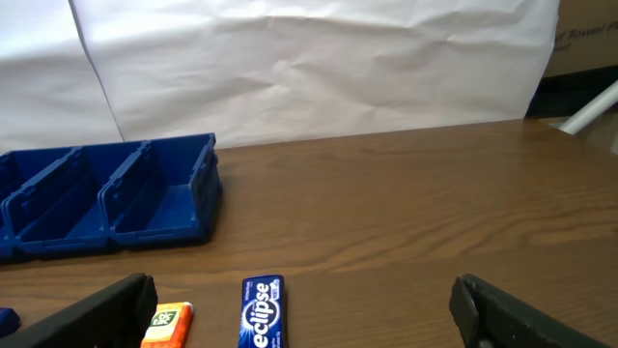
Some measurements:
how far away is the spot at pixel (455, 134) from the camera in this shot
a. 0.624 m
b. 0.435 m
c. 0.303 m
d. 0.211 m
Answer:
a
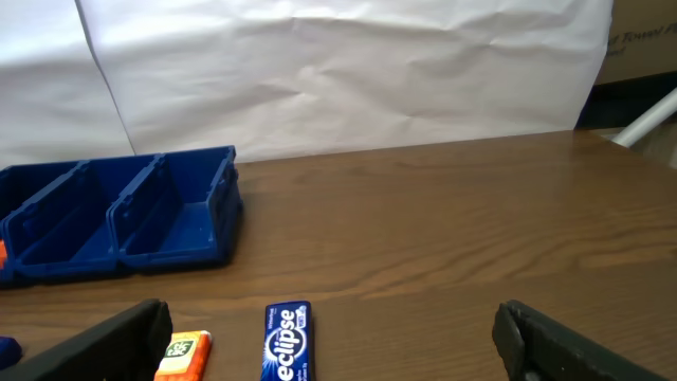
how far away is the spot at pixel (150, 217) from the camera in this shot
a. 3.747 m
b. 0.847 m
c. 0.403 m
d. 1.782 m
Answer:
c
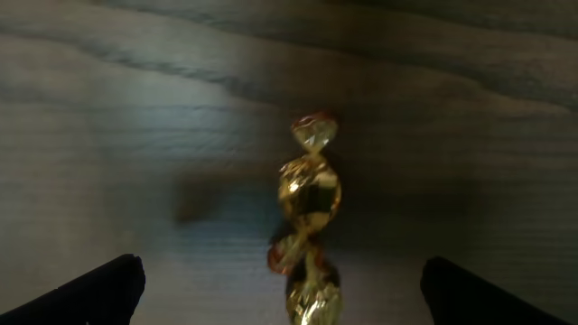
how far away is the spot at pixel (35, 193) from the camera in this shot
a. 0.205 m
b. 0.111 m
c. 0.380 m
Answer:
b
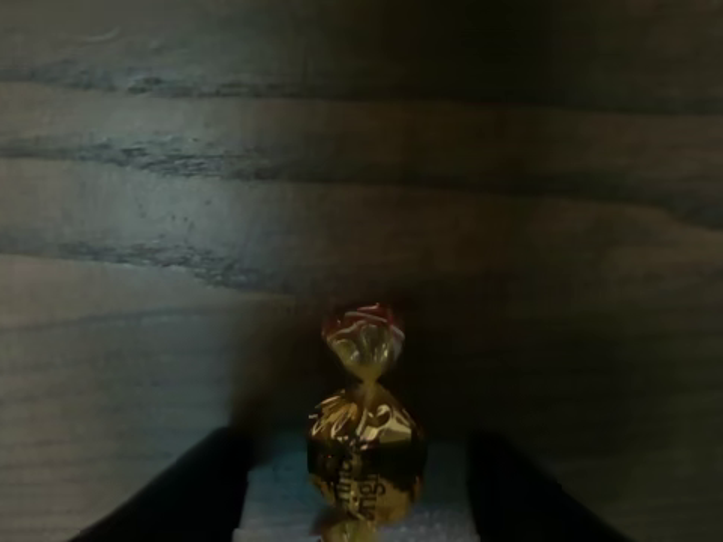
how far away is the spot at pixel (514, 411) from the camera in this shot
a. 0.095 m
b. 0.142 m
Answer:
a
